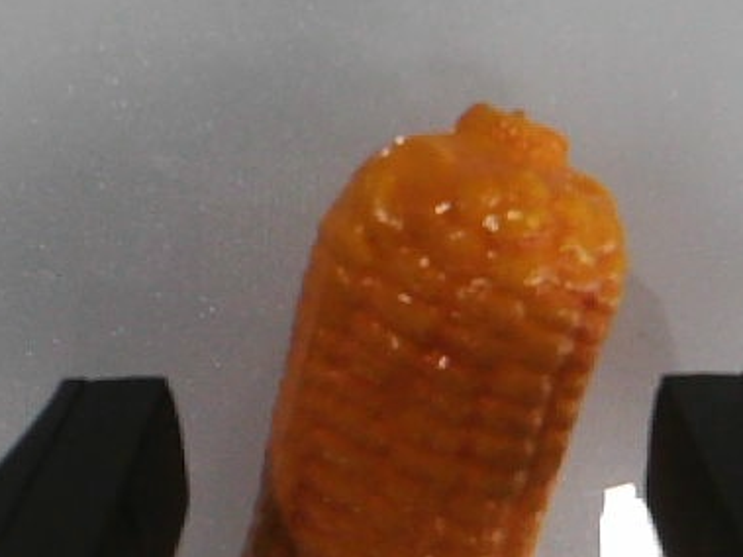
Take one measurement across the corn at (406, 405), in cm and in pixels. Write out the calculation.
True size ≈ 4.1 cm
Opposite edges: (284, 378), (567, 441)
Size in pixels = sqrt((567 - 284)^2 + (441 - 378)^2) = 290 px
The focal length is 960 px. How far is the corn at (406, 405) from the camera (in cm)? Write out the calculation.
Distance = focal length * true size / size in pixels = 960 * 4.1 / 290 = 13.6 cm
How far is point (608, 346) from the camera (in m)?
0.174
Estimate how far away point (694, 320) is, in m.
0.173
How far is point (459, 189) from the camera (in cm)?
13.4
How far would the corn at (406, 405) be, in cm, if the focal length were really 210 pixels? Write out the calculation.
Distance = focal length * true size / size in pixels = 210 * 4.1 / 290 = 3.0 cm
